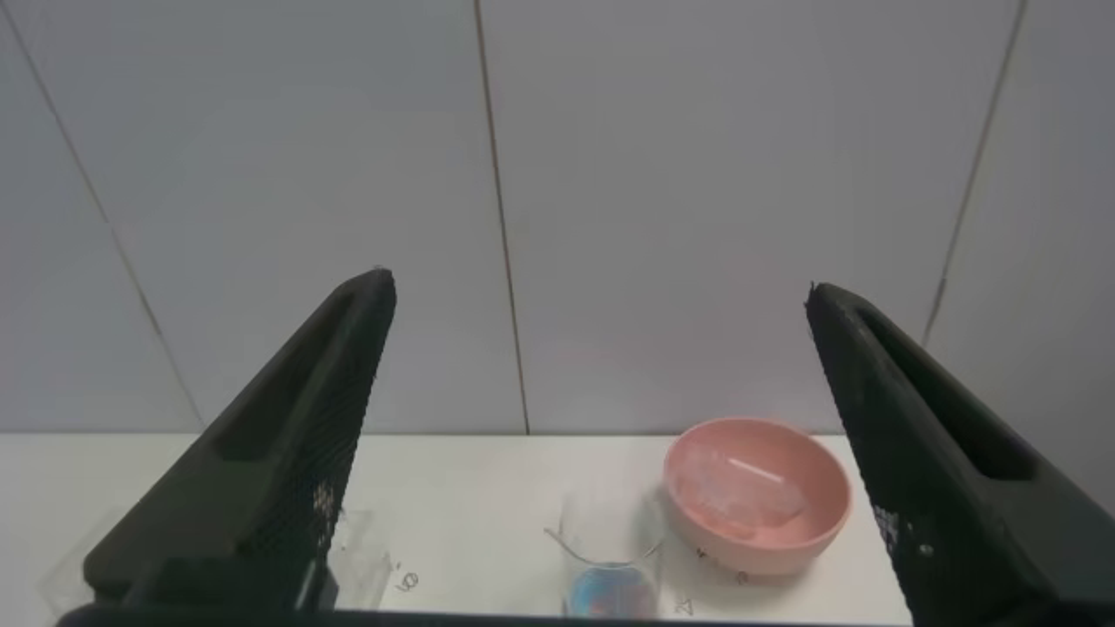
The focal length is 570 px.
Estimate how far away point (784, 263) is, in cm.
52.1
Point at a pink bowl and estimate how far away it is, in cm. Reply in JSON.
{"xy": [776, 549], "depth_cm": 40.5}
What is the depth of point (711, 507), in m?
0.501
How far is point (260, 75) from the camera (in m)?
0.471
